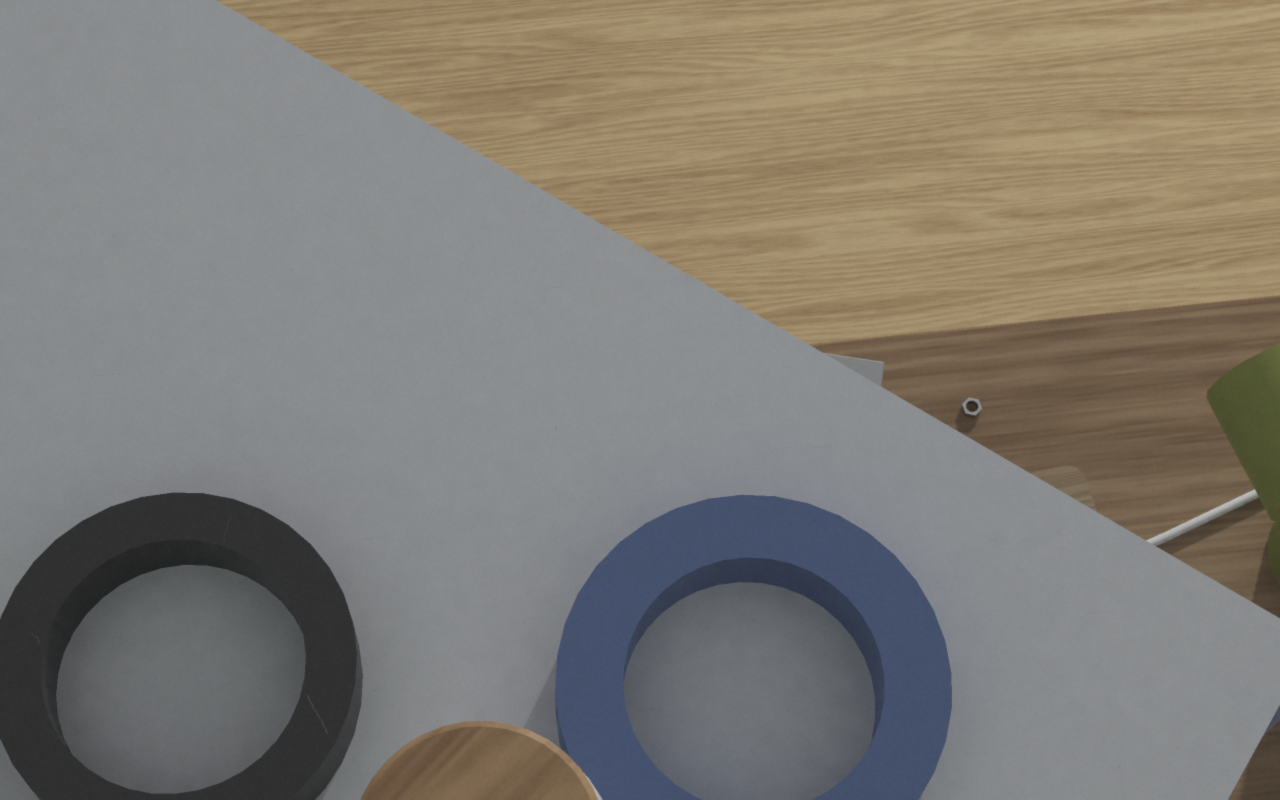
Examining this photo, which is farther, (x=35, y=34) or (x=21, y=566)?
(x=35, y=34)

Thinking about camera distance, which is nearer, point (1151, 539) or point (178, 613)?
point (178, 613)

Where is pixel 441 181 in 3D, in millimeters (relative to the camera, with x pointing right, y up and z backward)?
(-64, 70, -826)

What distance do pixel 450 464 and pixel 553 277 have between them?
71mm

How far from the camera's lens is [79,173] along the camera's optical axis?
82.3 cm

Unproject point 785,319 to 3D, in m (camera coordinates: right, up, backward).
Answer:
(0.127, 0.071, -2.242)

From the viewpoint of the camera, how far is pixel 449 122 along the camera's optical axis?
2.30m

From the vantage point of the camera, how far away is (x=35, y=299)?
80.6cm

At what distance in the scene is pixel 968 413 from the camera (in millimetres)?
1405

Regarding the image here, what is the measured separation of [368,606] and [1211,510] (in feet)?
2.39

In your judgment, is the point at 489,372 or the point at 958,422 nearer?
the point at 489,372

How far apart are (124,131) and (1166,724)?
378mm

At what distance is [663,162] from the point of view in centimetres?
229.6

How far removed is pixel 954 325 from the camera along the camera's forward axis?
2.24m

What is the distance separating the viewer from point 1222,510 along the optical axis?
1387mm

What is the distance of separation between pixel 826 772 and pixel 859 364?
470mm

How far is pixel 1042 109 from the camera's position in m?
2.33
